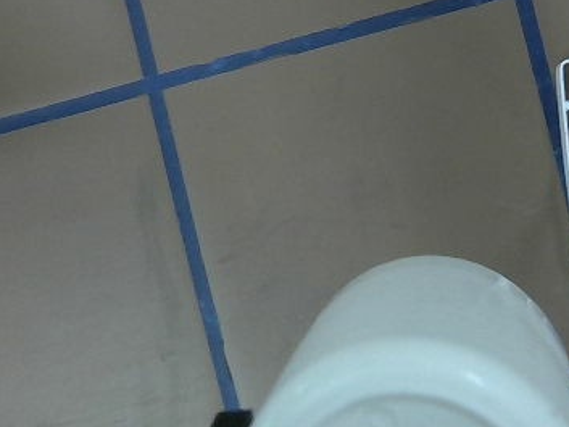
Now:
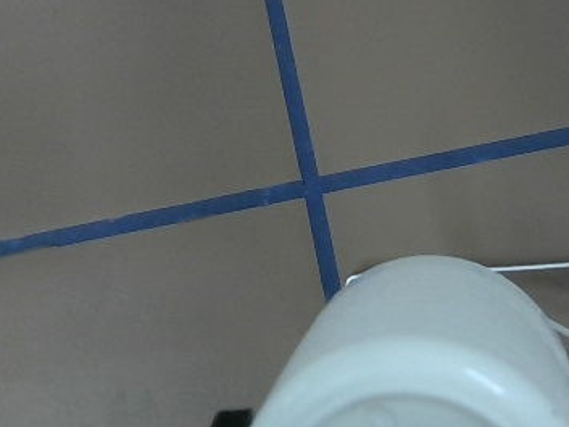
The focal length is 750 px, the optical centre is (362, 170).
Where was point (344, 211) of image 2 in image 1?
[550, 6]
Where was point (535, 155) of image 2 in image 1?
out of view
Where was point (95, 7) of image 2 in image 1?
out of view
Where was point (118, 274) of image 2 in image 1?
[349, 75]
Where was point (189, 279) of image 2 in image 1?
[413, 76]
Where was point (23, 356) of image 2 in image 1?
[272, 152]
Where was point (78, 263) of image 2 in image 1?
[313, 68]
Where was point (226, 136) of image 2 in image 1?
out of view
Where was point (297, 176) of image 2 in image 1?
out of view
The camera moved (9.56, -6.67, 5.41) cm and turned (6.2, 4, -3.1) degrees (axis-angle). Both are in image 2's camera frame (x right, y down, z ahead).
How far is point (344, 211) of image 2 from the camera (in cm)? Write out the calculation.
Match in image 1: (550, 6)
Lens distortion: small
With the camera's turn undone = (550, 6) rotated by (-6.2, -4, 3.1) degrees = (499, 100)
Parallax in x = 499 - 344 = 155 px
Pixels from centre = 499 - 362 = 137 px
Depth = (focal length * move right - pixels from centre * move ahead) / parallax = (750 * 9.56 - 137 * 5.41) / 155 = (7170 - 741.17) / 155 = 6428.83 / 155 = 41.5 cm
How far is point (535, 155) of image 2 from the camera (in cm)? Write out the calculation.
Match in image 1: out of view, so can't triangulate
Estimated depth ≈ 41.5 cm
